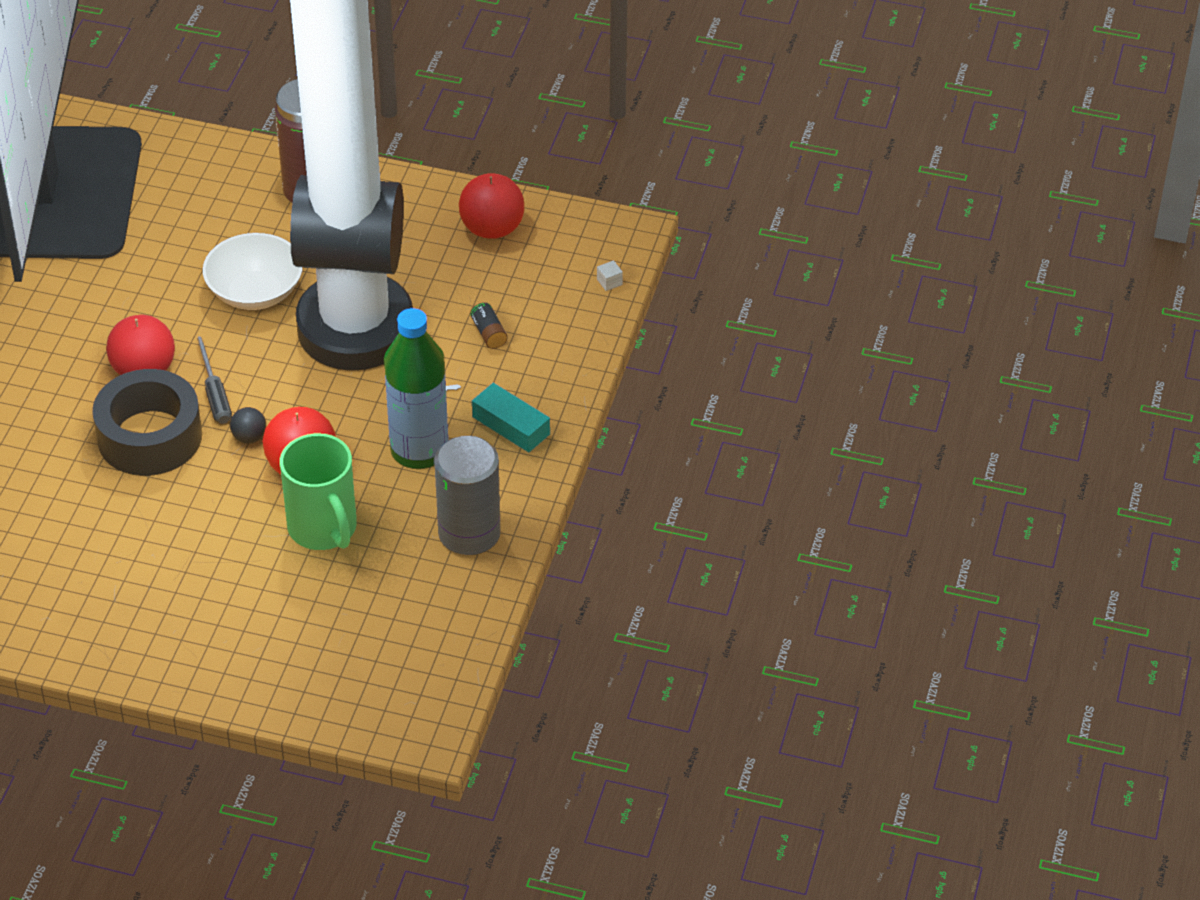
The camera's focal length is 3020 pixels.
How far from the camera would you say the bottle at (415, 393) is?
Roughly 3.17 m from the viewpoint.

Compute the depth of the can at (467, 495) in camera coordinates.
About 3.10 m from the camera.

Range to the block at (511, 417)?
It's 3.27 m away.

Depth estimate for the bowl at (251, 271), please.
Roughly 3.45 m.

